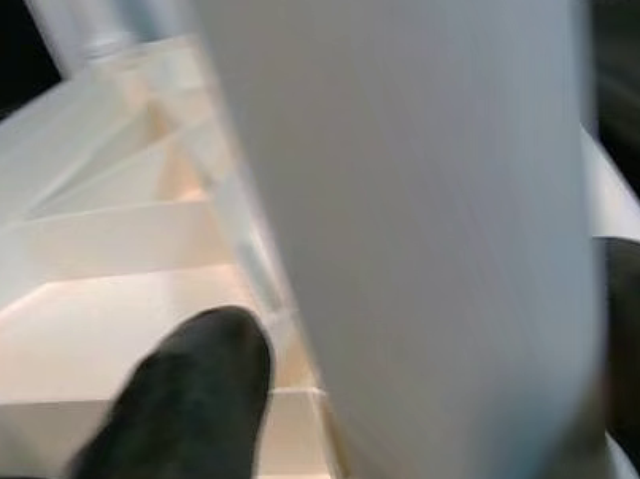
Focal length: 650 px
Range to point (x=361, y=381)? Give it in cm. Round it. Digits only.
7
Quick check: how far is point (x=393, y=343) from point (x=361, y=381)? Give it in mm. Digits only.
8
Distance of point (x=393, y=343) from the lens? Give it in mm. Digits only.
68
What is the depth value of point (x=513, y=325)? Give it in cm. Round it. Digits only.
7
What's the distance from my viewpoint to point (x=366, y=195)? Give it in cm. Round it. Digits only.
6
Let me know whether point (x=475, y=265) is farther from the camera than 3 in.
No
